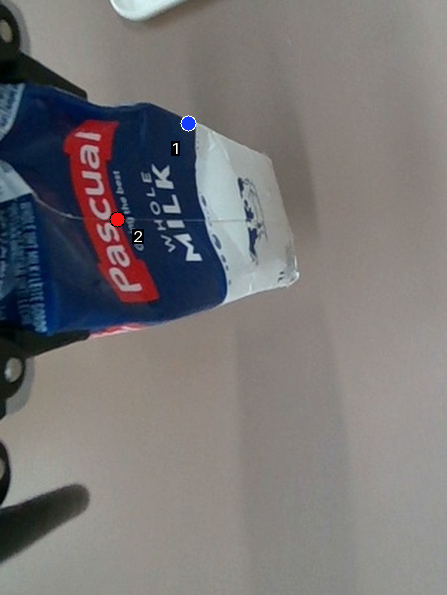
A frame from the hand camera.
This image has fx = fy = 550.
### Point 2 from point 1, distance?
5.0 cm

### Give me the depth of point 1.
16.2 cm

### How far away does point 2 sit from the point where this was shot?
12.8 cm

